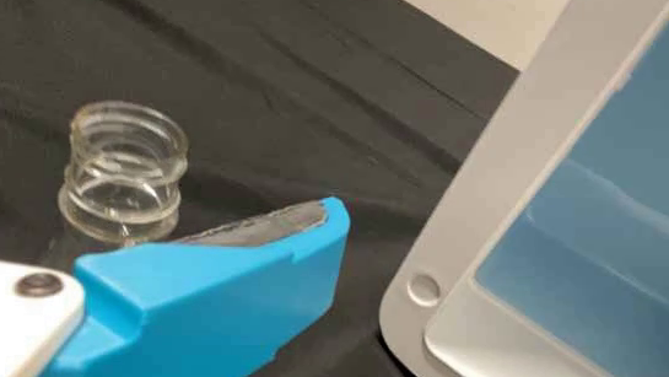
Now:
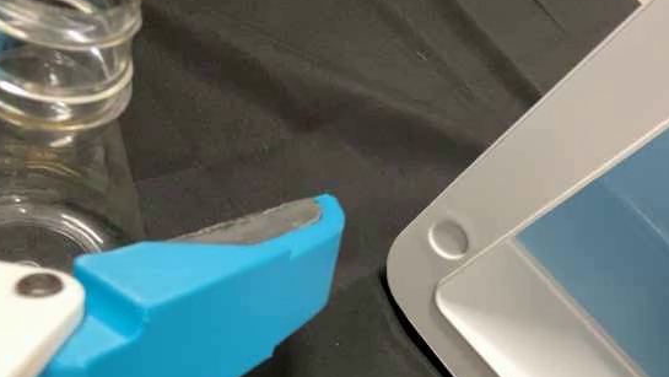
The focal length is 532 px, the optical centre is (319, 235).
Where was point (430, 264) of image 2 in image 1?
[414, 314]
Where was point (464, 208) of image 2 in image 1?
[430, 261]
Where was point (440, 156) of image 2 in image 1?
[405, 234]
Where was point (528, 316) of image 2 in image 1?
[507, 347]
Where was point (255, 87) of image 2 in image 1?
[243, 206]
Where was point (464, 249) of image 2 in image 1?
[437, 295]
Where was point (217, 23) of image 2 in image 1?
[204, 163]
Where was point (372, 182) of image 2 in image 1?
[353, 263]
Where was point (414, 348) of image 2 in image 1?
out of view
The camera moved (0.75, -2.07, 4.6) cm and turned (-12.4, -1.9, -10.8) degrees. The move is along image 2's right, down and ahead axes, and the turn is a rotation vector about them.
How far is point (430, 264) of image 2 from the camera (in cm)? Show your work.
Match in image 1: (414, 314)
Lens distortion: small
Without the rotation = (414, 314) rotated by (12.4, 1.9, 10.8) degrees = (425, 217)
Parallax in y = 217 - 264 = -47 px
Pixels from centre = 217 - 235 = -18 px
Depth = (focal length × move down - pixels from centre × move ahead) / parallax = (532 × (-2.07) - (-18) × 4.6) / (-47) = (-1101.24 - (-82.8)) / (-47) = -1018.44 / (-47) = 21.7 cm
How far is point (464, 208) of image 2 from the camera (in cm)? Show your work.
Match in image 1: (430, 261)
Lens distortion: small
Without the rotation = (430, 261) rotated by (12.4, 1.9, 10.8) degrees = (454, 168)
Parallax in y = 168 - 208 = -40 px
Pixels from centre = 168 - 235 = -67 px
Depth = (focal length × move down - pixels from centre × move ahead) / parallax = (532 × (-2.07) - (-67) × 4.6) / (-40) = (-1101.24 - (-308.2)) / (-40) = -793.04 / (-40) = 19.8 cm
